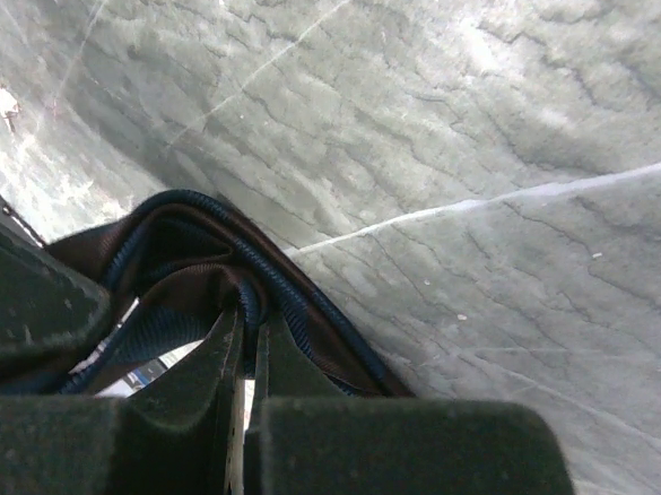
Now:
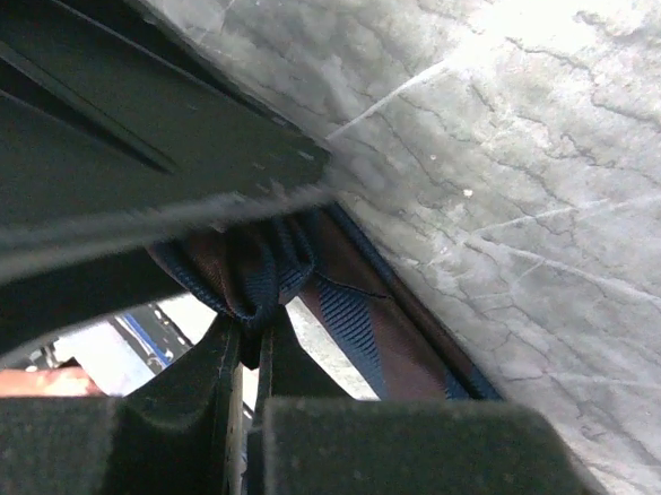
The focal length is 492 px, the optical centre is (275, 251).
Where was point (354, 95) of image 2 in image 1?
[345, 215]
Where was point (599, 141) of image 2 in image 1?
[594, 304]
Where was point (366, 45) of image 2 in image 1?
[358, 177]
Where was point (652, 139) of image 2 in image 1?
[647, 313]
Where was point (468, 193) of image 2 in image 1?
[462, 318]
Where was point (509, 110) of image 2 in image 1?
[504, 260]
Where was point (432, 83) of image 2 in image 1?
[426, 222]
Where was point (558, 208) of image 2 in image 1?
[552, 348]
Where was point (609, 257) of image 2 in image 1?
[601, 395]
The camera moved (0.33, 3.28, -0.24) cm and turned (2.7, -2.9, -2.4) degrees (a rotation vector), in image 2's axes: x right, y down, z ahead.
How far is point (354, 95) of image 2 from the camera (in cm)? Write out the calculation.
In image 1: (345, 215)
Lens distortion: small
Corrected for the turn = (345, 215) rotated by (-2.7, 2.9, 2.4) degrees = (371, 242)
Parallax in y = 242 − 95 = 147 px
Pixels from centre = 242 − 251 = -9 px
Depth = (focal length × move down − pixels from centre × move ahead) / parallax = (492 × 3.28 − (-9) × (-0.24)) / 147 = (1613.76 − 2.16) / 147 = 1611.6 / 147 = 11.0 cm
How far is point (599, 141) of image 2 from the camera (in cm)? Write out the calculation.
In image 1: (594, 304)
Lens distortion: small
Corrected for the turn = (594, 304) rotated by (-2.7, 2.9, 2.4) degrees = (630, 344)
Parallax in y = 344 − 141 = 203 px
Pixels from centre = 344 − 251 = 93 px
Depth = (focal length × move down − pixels from centre × move ahead) / parallax = (492 × 3.28 − 93 × (-0.24)) / 203 = (1613.76 − (-22.32)) / 203 = 1636.08 / 203 = 8.1 cm
